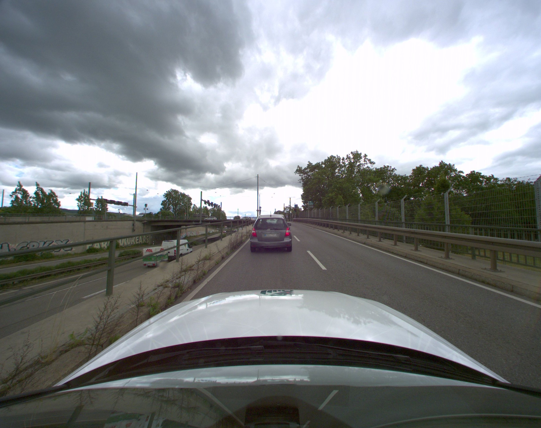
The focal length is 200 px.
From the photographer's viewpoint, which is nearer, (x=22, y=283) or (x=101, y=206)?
(x=22, y=283)

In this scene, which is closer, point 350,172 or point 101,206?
point 350,172

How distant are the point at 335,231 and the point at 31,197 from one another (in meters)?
54.6

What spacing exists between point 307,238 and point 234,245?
5511 millimetres

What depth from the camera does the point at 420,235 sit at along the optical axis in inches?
283

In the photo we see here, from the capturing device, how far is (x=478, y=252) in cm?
597

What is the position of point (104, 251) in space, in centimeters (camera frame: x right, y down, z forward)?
(-3318, 737, 3949)

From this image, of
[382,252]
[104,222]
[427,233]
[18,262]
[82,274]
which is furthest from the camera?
[104,222]

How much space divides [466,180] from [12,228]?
276ft

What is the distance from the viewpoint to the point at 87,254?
118 ft

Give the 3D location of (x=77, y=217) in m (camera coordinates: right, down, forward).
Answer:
(-41.11, 0.95, 42.33)

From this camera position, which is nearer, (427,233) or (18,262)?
(427,233)

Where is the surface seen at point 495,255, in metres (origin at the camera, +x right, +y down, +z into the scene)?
(6.20, 1.18, 5.68)

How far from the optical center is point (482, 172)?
57872mm

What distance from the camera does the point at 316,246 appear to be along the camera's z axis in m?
9.62

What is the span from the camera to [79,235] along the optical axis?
117ft

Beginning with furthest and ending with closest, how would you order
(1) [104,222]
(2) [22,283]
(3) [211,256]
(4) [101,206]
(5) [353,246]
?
1. (4) [101,206]
2. (1) [104,222]
3. (2) [22,283]
4. (5) [353,246]
5. (3) [211,256]

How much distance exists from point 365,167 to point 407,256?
36050 millimetres

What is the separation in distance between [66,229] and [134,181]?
1949 centimetres

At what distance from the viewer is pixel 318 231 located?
18438 mm

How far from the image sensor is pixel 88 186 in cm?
5706

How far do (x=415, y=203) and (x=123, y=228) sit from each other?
5565 centimetres

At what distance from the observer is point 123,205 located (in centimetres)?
7113
